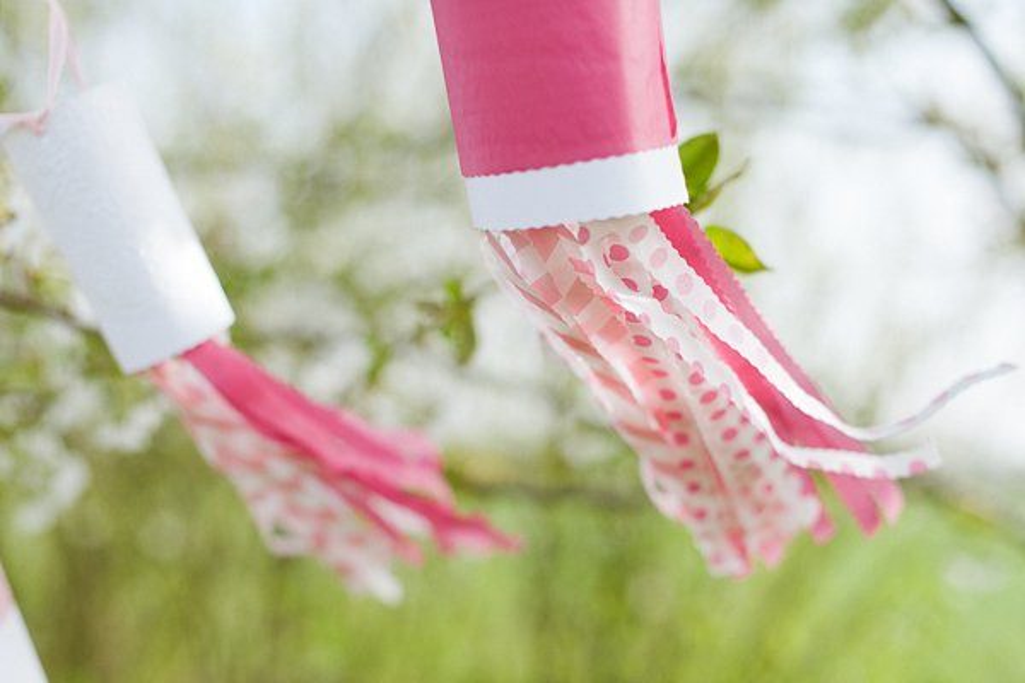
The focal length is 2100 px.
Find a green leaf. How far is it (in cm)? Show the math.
Position in the image: (699, 163)
Edge pixels: (692, 200), (704, 134)
Size in the image = √((704 - 692)² + (200 - 134)²) = 67 px
Actual size ≈ 2.8 cm
Depth = focal length · actual size / size in the image = 2100 · 2.8 / 67 = 87.8 cm
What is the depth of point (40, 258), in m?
1.073
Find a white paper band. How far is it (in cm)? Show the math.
Position in the image: (578, 192)
Edge pixels: (470, 207), (682, 176)
Size in the image = √((682 - 470)² + (207 - 176)²) = 214 px
Actual size ≈ 7.8 cm
Depth = focal length · actual size / size in the image = 2100 · 7.8 / 214 = 76.5 cm
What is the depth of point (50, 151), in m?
0.873
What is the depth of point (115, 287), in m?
0.886
